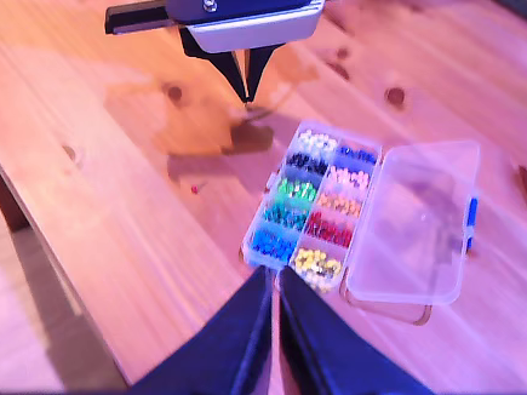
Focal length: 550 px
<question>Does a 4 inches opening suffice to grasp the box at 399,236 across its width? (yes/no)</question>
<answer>No.</answer>
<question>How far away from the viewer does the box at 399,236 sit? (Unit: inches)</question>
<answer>14.5 inches from the camera.</answer>
